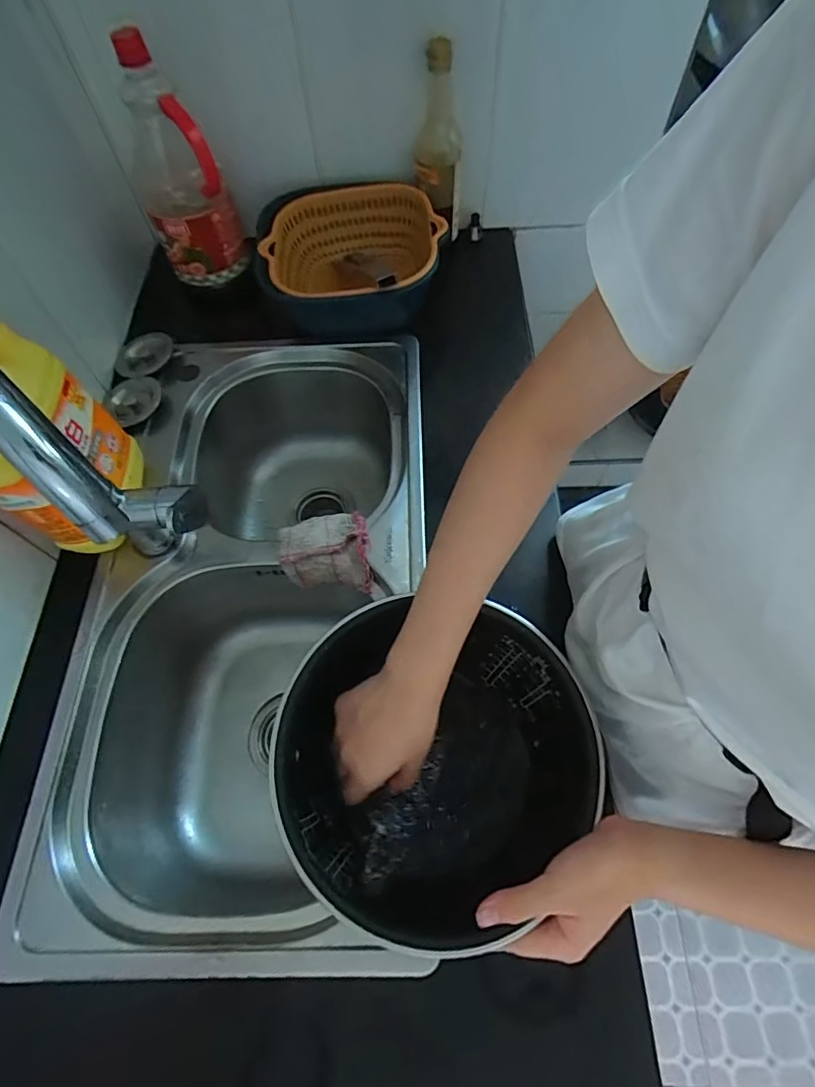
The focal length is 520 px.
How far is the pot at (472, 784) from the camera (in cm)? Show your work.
Endpoints: (408, 594), (408, 953)
Physical span ≈ 28.8 cm
Span in pixels = 953 - 594 = 359 px
Depth = focal length × physical span / span in pixels = 520 × 28.8 / 359 = 41.7 cm
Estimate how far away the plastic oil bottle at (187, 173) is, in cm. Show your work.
Endpoints: (110, 31), (224, 287)
Physical span ≈ 34.1 cm
Span in pixels = √((224 - 110)² + (287 - 31)²) = 280 px
Depth = focal length × physical span / span in pixels = 520 × 34.1 / 280 = 63.3 cm
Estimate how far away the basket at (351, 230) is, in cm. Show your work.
Endpoints: (261, 258), (447, 223)
Physical span ≈ 26.6 cm
Span in pixels = √((447 - 261)² + (258 - 223)²) = 189 px
Depth = focal length × physical span / span in pixels = 520 × 26.6 / 189 = 73.2 cm
